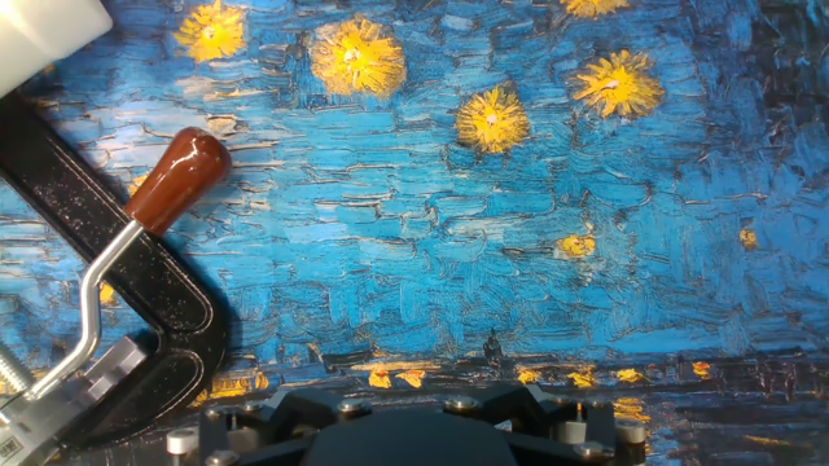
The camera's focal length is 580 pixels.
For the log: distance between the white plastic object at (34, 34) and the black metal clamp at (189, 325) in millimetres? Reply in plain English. They're about 204 mm apart.
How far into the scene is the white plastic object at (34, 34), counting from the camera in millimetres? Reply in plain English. I'd say 348 mm.
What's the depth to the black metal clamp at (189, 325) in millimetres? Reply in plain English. Estimated at 406 mm.
